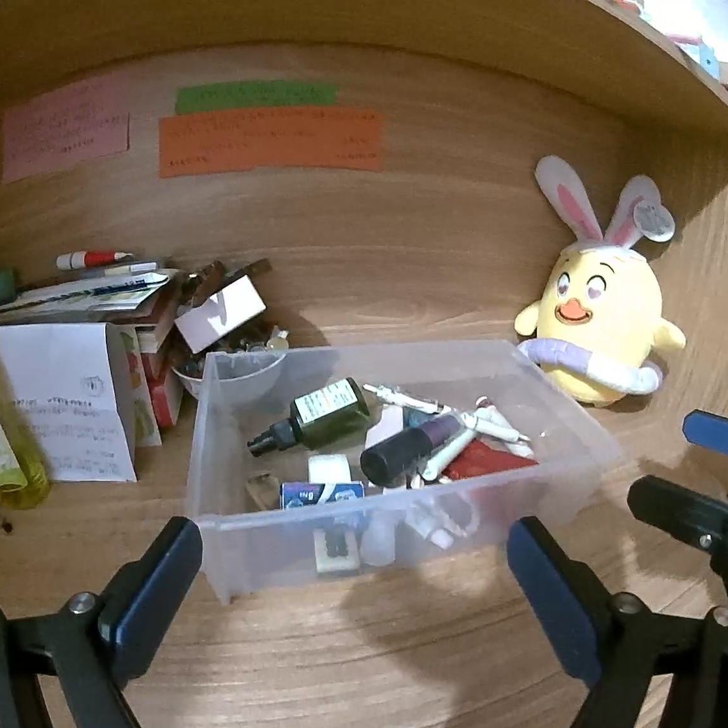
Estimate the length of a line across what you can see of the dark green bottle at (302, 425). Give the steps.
Real size ≈ 10.2 cm
Endpoints: (248, 449), (365, 398)
Size in the image = √((365 - 248)² + (449 - 398)²) = 128 px
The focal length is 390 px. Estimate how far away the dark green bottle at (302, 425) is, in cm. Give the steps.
Distance = focal length × real size / size in the image = 390 × 10.2 / 128 = 31.1 cm
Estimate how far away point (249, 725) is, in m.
0.14
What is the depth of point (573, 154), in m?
0.33
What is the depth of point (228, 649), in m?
0.18
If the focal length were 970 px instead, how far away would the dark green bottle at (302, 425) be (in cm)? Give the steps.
Distance = focal length × real size / size in the image = 970 × 10.2 / 128 = 77.3 cm
